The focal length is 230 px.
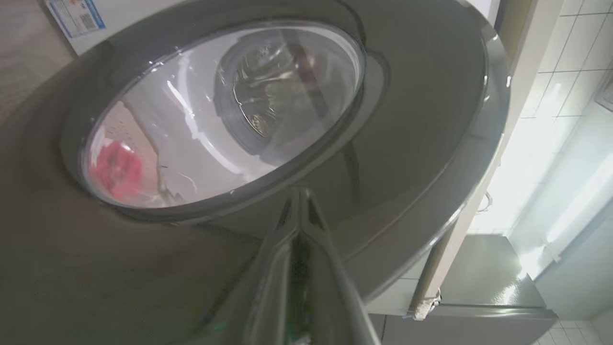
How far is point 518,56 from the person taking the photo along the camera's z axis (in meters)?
0.378

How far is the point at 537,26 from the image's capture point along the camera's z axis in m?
0.349

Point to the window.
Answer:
(224, 115)
